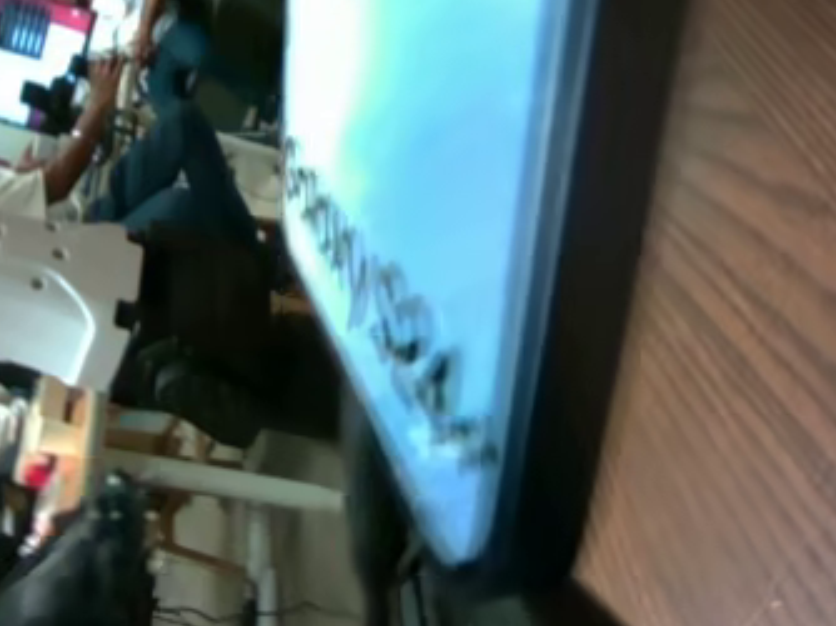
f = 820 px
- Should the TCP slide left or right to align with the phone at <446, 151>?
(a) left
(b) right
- b
